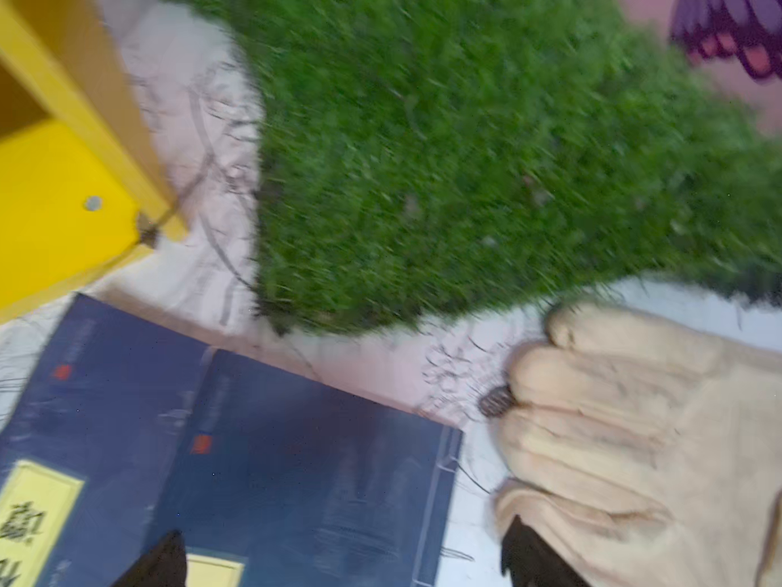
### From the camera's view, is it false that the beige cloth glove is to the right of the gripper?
No

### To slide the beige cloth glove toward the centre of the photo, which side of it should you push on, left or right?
Right

